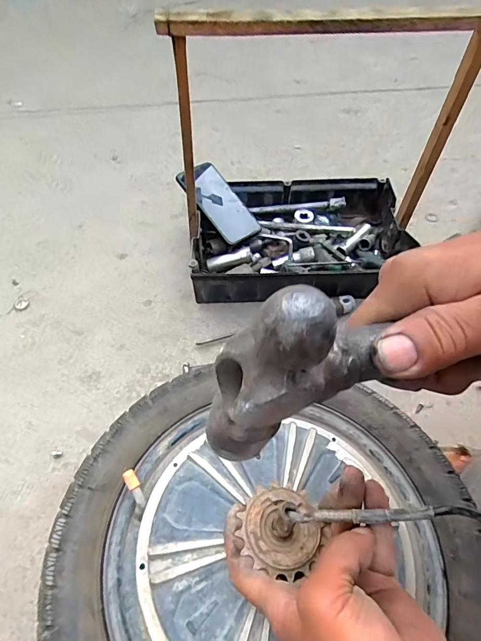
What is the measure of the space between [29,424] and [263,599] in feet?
1.386

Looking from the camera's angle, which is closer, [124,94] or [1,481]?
[1,481]

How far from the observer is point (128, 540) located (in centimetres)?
33.7

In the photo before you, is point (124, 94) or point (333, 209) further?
point (124, 94)

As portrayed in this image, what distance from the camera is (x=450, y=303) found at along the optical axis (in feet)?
0.600

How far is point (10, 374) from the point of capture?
1.939 feet

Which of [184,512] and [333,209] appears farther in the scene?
[333,209]

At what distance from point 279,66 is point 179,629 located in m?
1.012

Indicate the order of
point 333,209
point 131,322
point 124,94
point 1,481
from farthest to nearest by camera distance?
point 124,94, point 333,209, point 131,322, point 1,481

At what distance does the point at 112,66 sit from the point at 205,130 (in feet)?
1.911

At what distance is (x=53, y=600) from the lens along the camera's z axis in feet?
0.967

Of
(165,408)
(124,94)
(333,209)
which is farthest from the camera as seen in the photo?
(124,94)

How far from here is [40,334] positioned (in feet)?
2.069

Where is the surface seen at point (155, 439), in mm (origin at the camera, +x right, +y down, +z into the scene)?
(-80, 112, 380)

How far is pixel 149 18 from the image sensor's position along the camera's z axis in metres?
1.143

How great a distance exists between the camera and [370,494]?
0.266 meters

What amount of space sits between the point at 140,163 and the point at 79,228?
209 millimetres

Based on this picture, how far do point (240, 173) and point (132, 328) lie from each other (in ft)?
1.386

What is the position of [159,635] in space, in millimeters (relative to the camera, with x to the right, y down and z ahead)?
(-57, 221, 285)

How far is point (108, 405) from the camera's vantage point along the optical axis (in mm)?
569

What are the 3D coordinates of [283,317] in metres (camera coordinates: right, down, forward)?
(0.014, -0.001, 0.135)

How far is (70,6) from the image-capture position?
1077 mm

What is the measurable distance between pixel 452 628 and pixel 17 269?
2.435 ft
